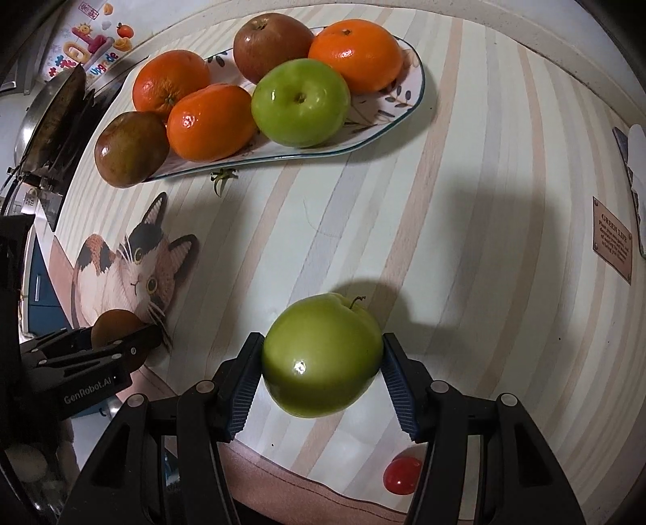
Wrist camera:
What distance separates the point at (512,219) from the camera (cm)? 11.8 centimetres, roughly.
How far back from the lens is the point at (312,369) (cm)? It's roughly 8.7 centimetres from the lens.
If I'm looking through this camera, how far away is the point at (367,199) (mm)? It's 141 millimetres away.
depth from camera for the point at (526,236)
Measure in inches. 4.5 inches, roughly.
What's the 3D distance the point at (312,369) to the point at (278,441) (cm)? Just about 9.4 centimetres.
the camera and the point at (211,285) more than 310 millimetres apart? No
